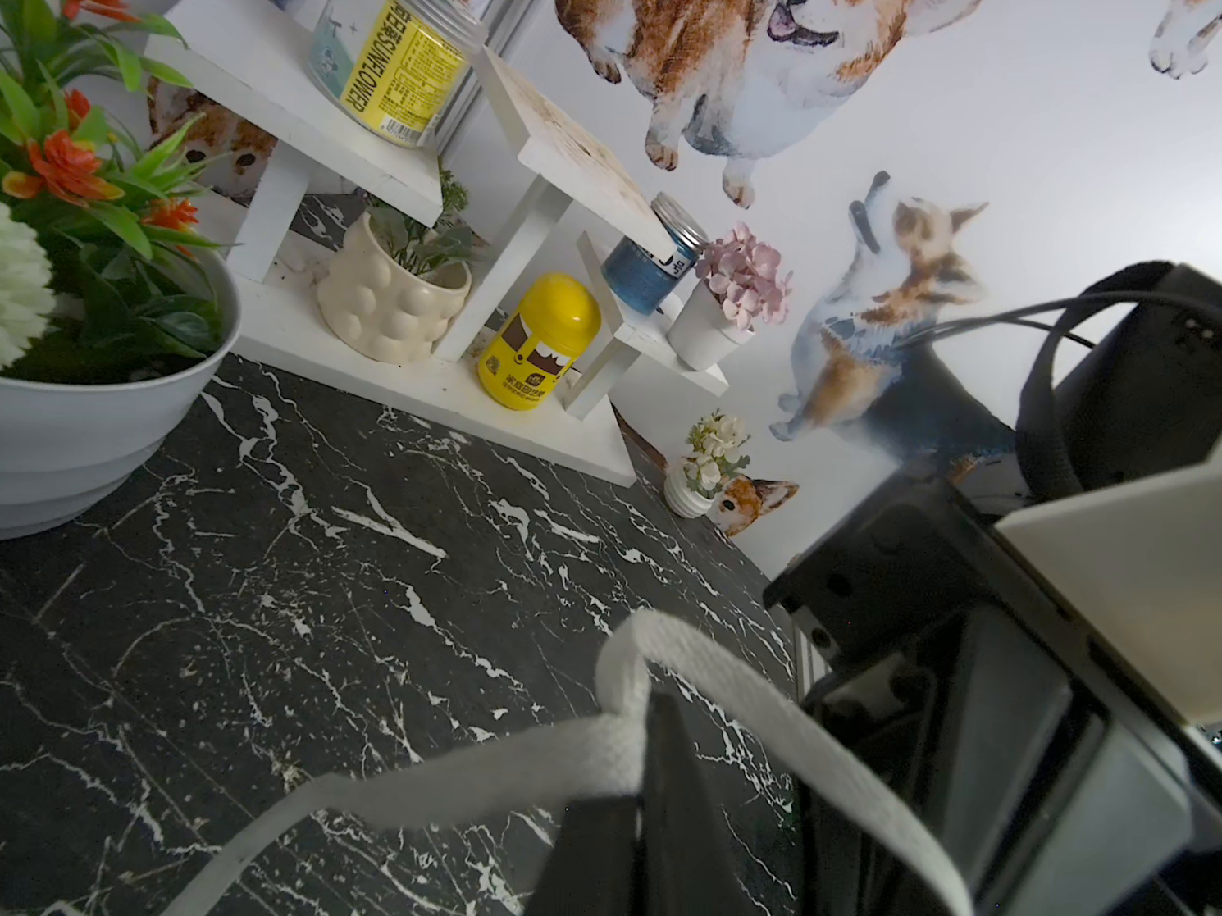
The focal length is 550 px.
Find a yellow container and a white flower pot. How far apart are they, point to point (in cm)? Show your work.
Yellow container: pixel (548, 333), depth ≈ 49.0 cm
White flower pot: pixel (706, 336), depth ≈ 49.1 cm
Gap across the image ≈ 14.1 cm
Depth gap = 49.1 - 49.0 = 0.1 cm
Distance = sqrt(gap across the image^2 + depth gap^2) = sqrt(14.1^2 + 0.1^2) = 14.1 cm
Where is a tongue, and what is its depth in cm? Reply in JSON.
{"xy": [783, 25], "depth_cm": 59.2}
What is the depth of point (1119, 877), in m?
0.09
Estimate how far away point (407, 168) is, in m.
0.36
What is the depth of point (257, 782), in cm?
24.5
